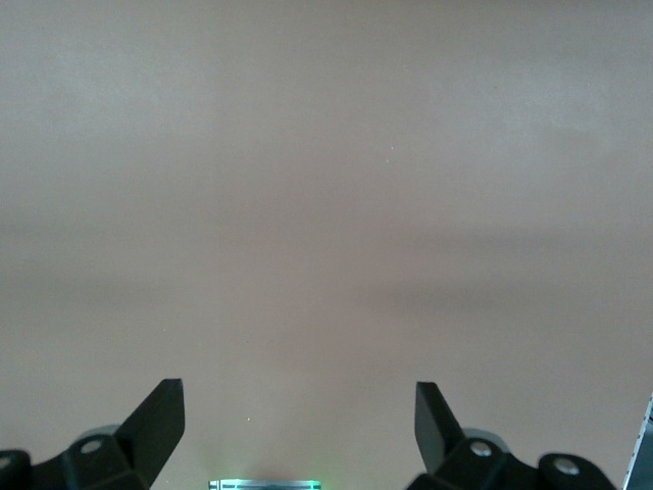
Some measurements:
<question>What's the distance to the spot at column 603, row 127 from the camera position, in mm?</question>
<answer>Looks like 569 mm.</answer>
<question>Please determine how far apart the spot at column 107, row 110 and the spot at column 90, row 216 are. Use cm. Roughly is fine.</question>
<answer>That's roughly 15 cm.</answer>
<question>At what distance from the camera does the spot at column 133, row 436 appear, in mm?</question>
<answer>The spot at column 133, row 436 sits about 113 mm away.</answer>
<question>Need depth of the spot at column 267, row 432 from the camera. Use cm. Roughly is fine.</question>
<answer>Close to 67 cm.</answer>
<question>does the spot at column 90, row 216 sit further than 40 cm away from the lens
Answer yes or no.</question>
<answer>yes</answer>
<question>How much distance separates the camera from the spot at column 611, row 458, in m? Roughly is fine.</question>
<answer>I'd estimate 0.73 m.</answer>
